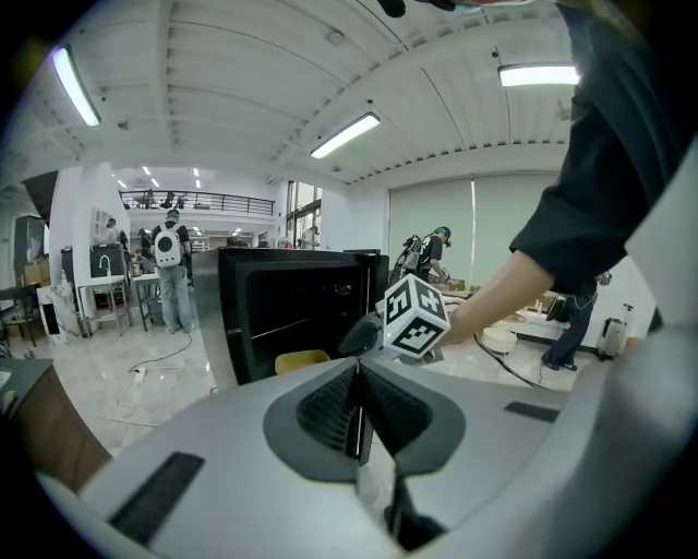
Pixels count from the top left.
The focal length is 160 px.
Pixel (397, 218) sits 325.8 cm from the camera.
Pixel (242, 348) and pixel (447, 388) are 24.4 cm apart.
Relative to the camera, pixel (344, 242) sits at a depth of 407.0 cm.
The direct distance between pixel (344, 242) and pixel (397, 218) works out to 144.5 cm.
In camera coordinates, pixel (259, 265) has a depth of 21.6 cm.
